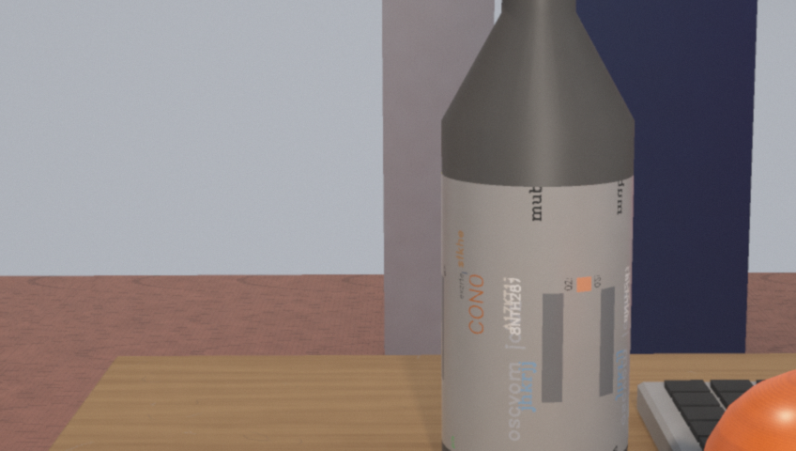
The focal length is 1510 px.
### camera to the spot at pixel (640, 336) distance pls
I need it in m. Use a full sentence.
The camera is separated from the spot at pixel (640, 336) by 3.647 m.

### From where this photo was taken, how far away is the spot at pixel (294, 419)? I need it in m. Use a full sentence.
Seen from the camera, the spot at pixel (294, 419) lies at a depth of 0.630 m.

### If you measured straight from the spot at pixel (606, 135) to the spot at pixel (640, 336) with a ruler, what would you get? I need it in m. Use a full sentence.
The distance of the spot at pixel (606, 135) from the spot at pixel (640, 336) is about 3.194 m.

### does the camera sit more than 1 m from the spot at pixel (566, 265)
No.

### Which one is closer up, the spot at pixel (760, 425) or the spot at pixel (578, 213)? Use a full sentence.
Checking the spot at pixel (760, 425) against the spot at pixel (578, 213), the one with less depth is the spot at pixel (760, 425).

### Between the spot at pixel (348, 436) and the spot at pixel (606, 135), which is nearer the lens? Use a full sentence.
Of the two, the spot at pixel (606, 135) and the spot at pixel (348, 436), the one nearest the camera is the spot at pixel (606, 135).

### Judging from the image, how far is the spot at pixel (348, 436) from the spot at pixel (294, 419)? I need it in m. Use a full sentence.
The real-world distance between the spot at pixel (348, 436) and the spot at pixel (294, 419) is approximately 0.033 m.

